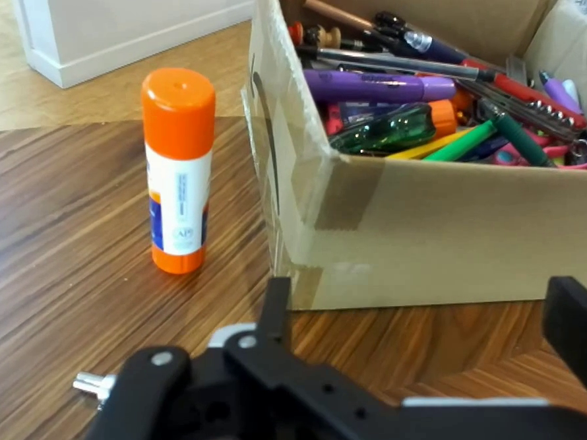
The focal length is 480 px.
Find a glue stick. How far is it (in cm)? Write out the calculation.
Position in the image: (177, 93)
Edge pixels: (147, 171), (210, 171)
Apparent size = 210 - 147 = 63 px
Physical size ≈ 2.5 cm
Depth = focal length · physical size / apparent size = 480 · 2.5 / 63 = 19.0 cm
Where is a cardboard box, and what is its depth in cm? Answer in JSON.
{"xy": [400, 233], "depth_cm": 21.5}
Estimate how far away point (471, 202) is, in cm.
20.8
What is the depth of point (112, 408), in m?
0.092
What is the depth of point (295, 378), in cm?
9.4
